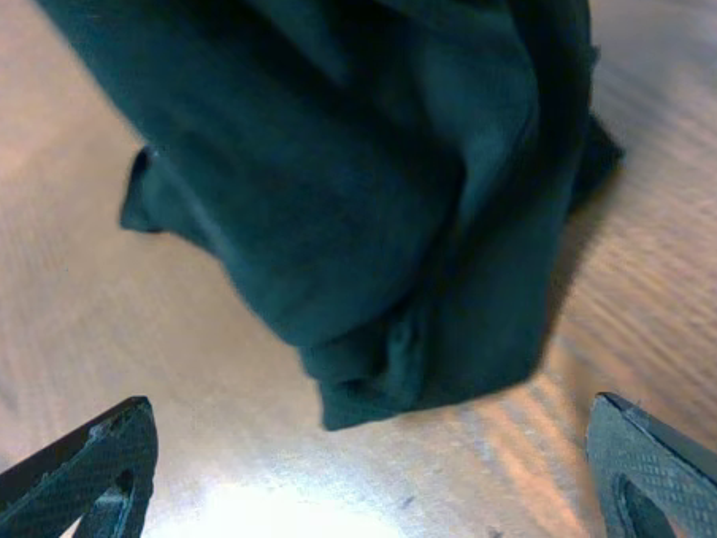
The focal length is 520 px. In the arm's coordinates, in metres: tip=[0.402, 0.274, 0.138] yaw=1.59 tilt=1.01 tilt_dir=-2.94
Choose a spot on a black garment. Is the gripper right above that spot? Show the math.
Black garment: pixel (398, 245)
Spot straight below the gripper: (467, 513)
Error right in the image ≈ -0.005 m
Error up in the image ≈ 0.074 m
Image right, in the arm's axes = (cos(yaw), sin(yaw)) = (cos(1.59), sin(1.59)) = (-0.019, 1.000)
Image up, in the arm's axes = (-sin(yaw), cos(yaw)) = (-1.000, -0.019)
Move = error right · image right + error up · image up = -0.005 · (-0.019, 1.000) + 0.074 · (-1.000, -0.019) = (-0.074, -0.006) m
Goal = tip + move = (0.402, 0.274) + (-0.074, -0.006) = (0.328, 0.268) m
Length of the move = √((-0.074)² + (-0.006)²) = 0.074 m
Lined up (within 0.02 m)? 0.074 ≥ 0.02, so no
